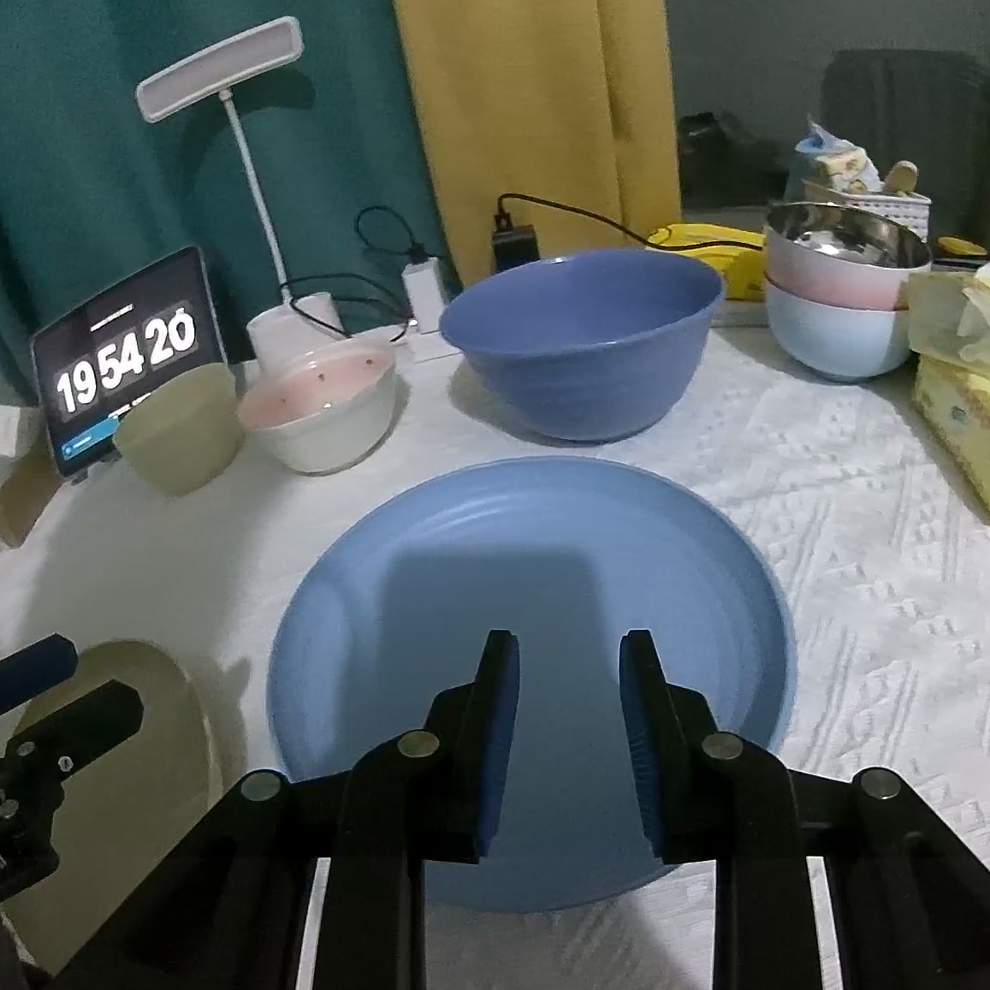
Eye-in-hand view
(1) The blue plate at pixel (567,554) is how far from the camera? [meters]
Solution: Close to 0.24 meters.
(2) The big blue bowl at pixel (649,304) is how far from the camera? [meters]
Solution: Close to 0.34 meters.
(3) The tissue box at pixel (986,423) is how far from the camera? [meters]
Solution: Close to 0.21 meters.
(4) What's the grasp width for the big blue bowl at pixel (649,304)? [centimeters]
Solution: It measures about 12 centimeters.
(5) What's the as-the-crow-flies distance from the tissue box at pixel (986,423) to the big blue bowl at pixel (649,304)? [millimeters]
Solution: Roughly 229 millimeters.
